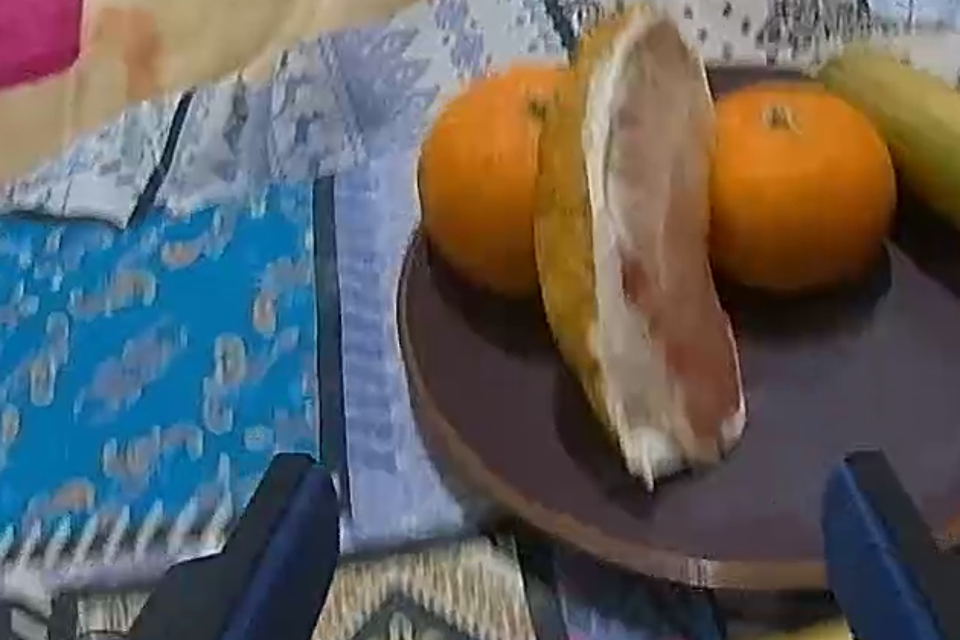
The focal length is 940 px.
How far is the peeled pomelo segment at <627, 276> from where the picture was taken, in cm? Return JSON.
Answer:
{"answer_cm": 20.3}
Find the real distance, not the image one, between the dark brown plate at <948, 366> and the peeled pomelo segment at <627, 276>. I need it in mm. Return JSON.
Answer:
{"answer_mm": 98}
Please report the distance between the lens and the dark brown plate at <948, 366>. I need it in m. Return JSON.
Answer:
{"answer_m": 0.236}
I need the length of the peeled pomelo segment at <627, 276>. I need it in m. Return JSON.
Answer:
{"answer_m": 0.108}
